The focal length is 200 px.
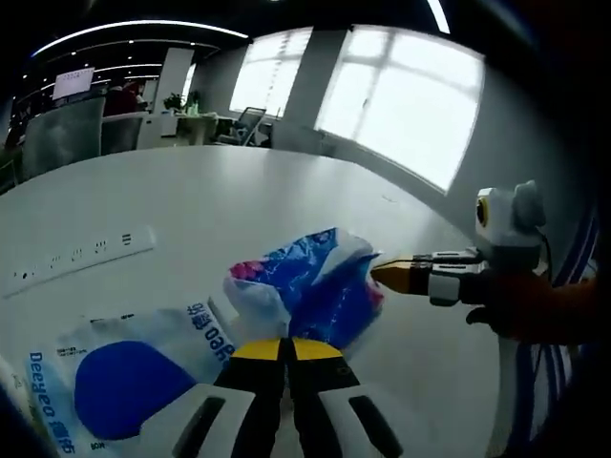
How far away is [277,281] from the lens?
12.6 centimetres

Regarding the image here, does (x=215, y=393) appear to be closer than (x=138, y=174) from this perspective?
Yes

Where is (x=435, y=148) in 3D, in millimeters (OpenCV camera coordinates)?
(1313, -892, 1449)

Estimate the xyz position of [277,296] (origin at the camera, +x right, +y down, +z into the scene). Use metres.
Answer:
(-0.012, 0.032, 0.115)

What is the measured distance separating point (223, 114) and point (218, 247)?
4412mm

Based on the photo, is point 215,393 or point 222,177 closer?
point 215,393

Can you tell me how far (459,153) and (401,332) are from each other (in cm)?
195.6

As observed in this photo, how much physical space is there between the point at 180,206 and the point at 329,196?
0.348 meters

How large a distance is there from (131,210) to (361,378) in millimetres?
414

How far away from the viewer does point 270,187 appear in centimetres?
44.9

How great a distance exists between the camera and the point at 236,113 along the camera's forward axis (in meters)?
3.215

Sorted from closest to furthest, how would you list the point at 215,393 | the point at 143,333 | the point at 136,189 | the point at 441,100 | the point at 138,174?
the point at 215,393 < the point at 143,333 < the point at 136,189 < the point at 138,174 < the point at 441,100

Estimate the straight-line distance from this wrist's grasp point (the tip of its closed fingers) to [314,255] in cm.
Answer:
4.8

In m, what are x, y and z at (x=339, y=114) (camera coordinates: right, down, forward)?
(0.497, -1.538, 2.072)

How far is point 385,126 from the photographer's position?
1.750 meters

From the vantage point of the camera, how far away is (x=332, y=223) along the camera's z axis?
15.08 inches

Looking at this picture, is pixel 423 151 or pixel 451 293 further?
pixel 423 151

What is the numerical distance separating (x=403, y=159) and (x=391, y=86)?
85.7 cm

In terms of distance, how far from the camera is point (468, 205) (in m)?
1.339

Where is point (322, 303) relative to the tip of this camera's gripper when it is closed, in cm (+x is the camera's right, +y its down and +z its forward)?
(1.9, -0.8, 0.9)

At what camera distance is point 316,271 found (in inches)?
5.38

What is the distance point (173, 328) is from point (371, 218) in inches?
18.06

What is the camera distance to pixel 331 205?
0.451 m

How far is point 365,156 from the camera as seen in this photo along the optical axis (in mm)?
1994

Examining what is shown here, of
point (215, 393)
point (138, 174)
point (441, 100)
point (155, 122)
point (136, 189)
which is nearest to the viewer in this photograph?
point (215, 393)

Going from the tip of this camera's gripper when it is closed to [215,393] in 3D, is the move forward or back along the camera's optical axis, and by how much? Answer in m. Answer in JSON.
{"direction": "back", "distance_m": 0.073}

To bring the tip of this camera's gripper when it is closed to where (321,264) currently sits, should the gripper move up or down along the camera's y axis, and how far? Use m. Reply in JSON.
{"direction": "up", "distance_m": 0.034}
